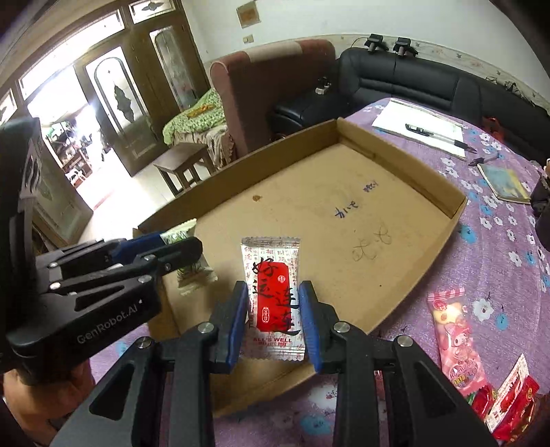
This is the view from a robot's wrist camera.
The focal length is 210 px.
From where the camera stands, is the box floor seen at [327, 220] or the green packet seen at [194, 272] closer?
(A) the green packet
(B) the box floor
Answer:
(A) the green packet
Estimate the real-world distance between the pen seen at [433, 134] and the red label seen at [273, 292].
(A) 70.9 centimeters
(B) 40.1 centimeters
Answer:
(B) 40.1 centimeters
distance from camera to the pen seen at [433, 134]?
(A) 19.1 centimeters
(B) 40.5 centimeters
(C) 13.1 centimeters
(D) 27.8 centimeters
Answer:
(D) 27.8 centimeters
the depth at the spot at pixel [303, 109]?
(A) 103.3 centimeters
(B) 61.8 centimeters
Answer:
(A) 103.3 centimeters
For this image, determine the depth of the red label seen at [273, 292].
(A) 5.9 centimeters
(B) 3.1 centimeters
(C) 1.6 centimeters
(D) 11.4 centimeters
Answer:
(D) 11.4 centimeters
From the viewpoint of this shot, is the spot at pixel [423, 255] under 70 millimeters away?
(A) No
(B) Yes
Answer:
(A) No
